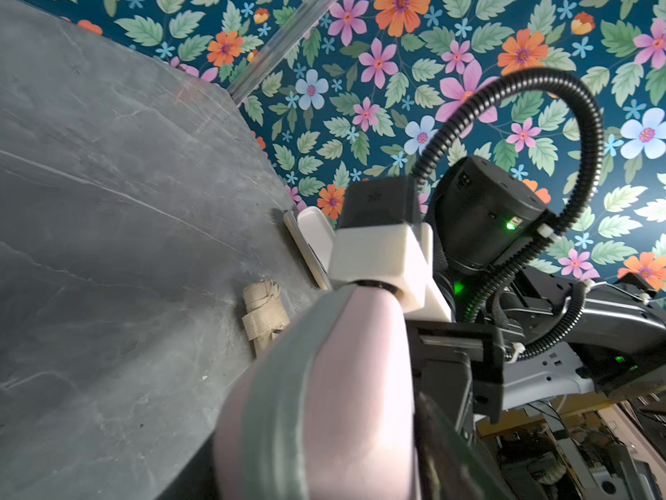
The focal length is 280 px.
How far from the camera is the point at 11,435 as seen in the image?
7.28 inches

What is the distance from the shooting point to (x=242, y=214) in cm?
51.9

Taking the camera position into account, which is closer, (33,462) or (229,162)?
(33,462)

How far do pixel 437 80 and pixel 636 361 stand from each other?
58.8 cm

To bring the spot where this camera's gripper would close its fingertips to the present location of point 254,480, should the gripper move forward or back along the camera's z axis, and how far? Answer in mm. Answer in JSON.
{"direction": "back", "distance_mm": 38}

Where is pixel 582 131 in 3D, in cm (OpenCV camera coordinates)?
(11.1, -4.9, 12.2)

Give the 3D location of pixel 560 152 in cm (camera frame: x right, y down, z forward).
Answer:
(49.3, -19.7, 59.3)

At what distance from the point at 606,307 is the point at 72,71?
651 mm

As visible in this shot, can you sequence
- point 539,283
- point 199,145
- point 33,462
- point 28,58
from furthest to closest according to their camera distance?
point 199,145
point 28,58
point 539,283
point 33,462

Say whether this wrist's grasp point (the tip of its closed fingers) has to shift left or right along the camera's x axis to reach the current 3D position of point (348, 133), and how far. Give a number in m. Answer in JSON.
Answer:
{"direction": "right", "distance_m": 0.037}

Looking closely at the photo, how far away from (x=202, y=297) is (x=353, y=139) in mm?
532

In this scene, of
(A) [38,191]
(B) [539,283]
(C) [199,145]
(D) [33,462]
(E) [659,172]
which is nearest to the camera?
(D) [33,462]

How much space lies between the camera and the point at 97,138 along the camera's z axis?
0.347 m

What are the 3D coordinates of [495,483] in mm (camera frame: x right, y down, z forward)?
(36, 48, 60)

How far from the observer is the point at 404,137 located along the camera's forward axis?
0.682 metres

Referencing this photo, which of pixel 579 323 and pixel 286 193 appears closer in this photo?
pixel 579 323

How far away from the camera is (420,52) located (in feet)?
2.056

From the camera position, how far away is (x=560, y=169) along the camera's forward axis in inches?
23.64

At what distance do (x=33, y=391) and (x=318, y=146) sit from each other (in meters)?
0.678

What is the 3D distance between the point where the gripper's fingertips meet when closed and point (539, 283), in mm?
234

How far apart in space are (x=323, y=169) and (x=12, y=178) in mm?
592

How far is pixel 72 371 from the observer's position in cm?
22.5

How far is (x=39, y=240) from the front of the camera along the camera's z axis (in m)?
0.249

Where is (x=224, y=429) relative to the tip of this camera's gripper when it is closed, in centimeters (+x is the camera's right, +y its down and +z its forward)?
(-2.8, -1.1, -2.8)

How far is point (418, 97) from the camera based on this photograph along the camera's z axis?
2.134 feet

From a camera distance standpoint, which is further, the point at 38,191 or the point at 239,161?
the point at 239,161

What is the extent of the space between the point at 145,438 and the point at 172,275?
160 mm
